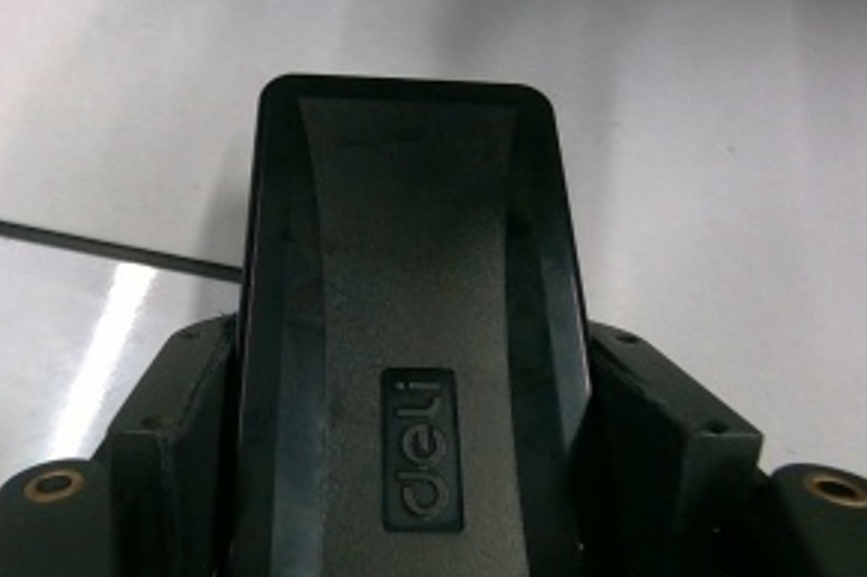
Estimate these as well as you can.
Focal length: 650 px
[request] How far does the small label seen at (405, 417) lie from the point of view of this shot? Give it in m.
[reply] 0.079 meters
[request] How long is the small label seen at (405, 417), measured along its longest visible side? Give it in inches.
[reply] 0.8 inches
